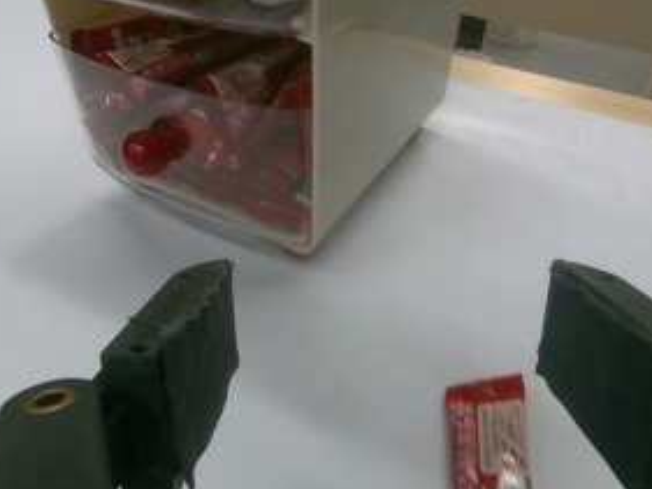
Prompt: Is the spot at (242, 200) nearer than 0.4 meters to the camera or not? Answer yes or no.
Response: Yes.

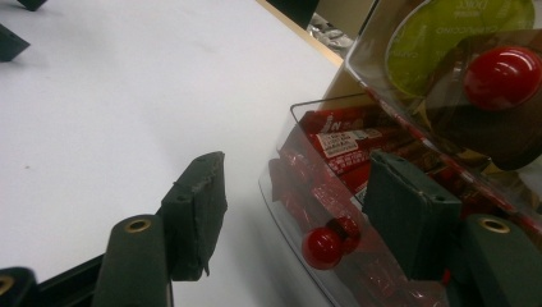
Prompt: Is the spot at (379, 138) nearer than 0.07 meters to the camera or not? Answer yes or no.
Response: No.

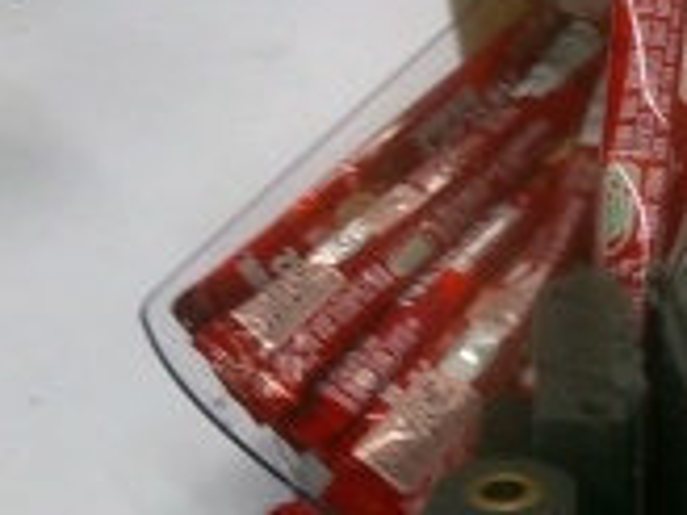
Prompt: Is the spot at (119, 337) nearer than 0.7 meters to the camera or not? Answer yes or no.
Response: Yes.

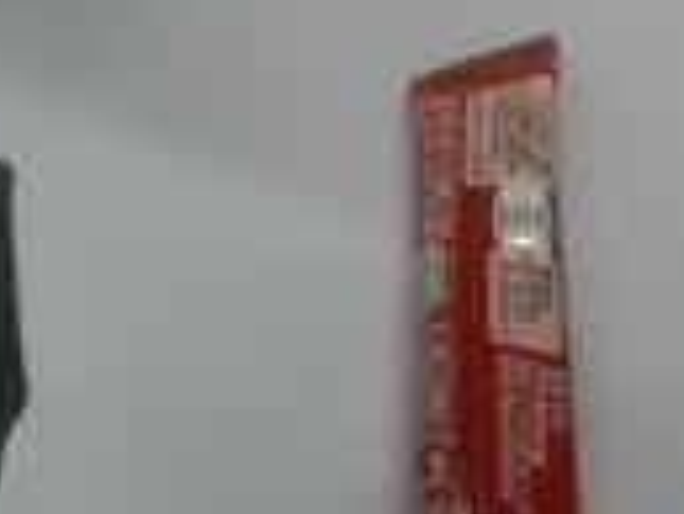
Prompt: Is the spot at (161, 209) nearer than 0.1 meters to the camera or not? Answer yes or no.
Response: No.

